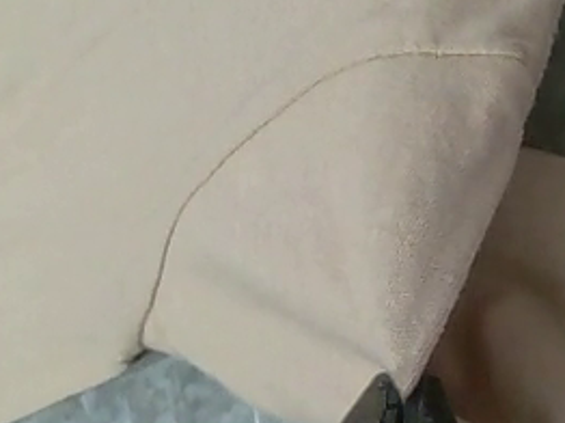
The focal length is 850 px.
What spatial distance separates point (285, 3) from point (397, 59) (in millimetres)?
49

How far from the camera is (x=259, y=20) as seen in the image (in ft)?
0.84

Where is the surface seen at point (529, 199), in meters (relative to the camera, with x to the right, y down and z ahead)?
(0.055, -0.003, 0.186)

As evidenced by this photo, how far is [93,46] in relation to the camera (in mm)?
314

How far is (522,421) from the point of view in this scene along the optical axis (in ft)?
0.50

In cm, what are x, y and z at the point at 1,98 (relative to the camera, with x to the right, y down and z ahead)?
(-10.7, -4.3, 36.0)

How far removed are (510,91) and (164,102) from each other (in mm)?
142

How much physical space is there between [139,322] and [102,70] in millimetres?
91

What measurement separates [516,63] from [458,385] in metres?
0.07

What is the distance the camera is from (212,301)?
0.29 meters

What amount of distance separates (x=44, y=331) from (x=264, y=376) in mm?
139

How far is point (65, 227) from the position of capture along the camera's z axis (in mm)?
345

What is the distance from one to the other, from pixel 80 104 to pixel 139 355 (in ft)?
0.32

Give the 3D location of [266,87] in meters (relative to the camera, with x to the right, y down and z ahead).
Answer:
(-0.004, -0.036, 0.259)

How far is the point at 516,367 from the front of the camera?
0.16 meters

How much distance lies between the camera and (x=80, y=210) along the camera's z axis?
0.34 meters

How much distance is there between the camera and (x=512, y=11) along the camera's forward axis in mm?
186

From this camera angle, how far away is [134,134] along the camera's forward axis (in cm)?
30.7
